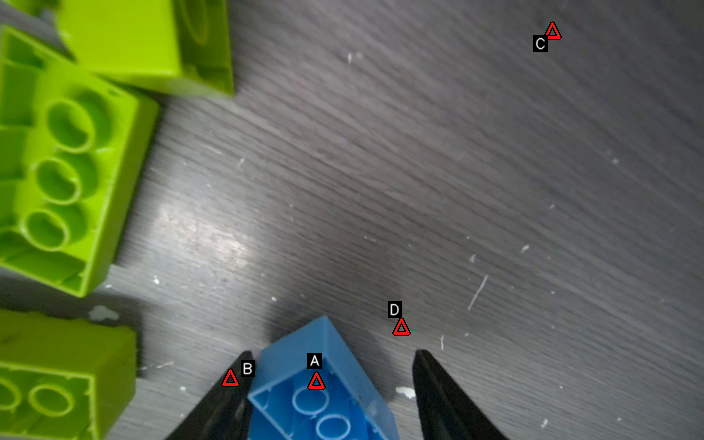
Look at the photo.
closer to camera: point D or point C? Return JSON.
{"value": "point C"}
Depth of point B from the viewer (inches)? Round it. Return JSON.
{"value_in": 3}
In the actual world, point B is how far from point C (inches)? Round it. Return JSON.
{"value_in": 6}
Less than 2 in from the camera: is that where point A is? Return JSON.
{"value": false}
